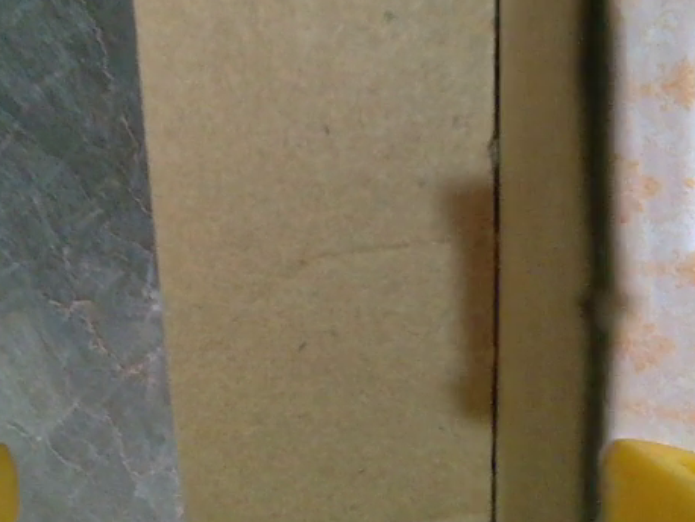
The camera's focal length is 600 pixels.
distance camera the spot at pixel (88, 483)
The range from the camera to the spot at pixel (88, 483) is 19 cm.

Kindly provide the distance between the spot at pixel (88, 483) and the spot at pixel (137, 358).
Measured point to point, the spot at pixel (88, 483) and the spot at pixel (137, 358) are 4 cm apart.

From where this photo was taken, how far away is the spot at pixel (23, 518)?
From the viewpoint of this photo, the spot at pixel (23, 518) is 18 cm away.

Relative to the spot at pixel (120, 237), how far back does the spot at pixel (685, 179) sit?
The depth gap between the spot at pixel (120, 237) and the farther spot at pixel (685, 179) is 24 cm.

How far away does the spot at pixel (170, 437) sit from the point where this was shot?
The spot at pixel (170, 437) lies at roughly 22 cm from the camera.

Taking depth into account, what's the distance between the spot at pixel (170, 437) and the spot at pixel (120, 237)?
From the spot at pixel (170, 437) to the spot at pixel (120, 237) it is 8 cm.

Along the viewing direction, how far away is the spot at pixel (653, 205)?
Seen from the camera, the spot at pixel (653, 205) lies at a depth of 46 cm.

